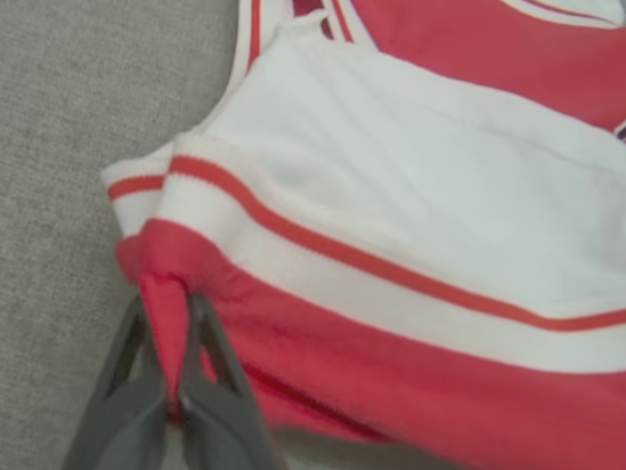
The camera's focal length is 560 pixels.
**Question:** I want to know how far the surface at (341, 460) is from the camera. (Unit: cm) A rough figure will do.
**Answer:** 13 cm, roughly.

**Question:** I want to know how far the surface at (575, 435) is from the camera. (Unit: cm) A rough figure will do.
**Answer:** 14 cm, roughly.

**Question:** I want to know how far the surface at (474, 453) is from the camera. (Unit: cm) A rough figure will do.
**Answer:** 13 cm, roughly.

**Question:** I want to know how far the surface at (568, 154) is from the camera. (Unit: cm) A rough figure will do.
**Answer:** 19 cm, roughly.

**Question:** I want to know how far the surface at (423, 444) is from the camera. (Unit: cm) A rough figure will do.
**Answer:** 13 cm, roughly.

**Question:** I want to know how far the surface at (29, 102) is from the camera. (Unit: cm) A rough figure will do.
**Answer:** 15 cm, roughly.

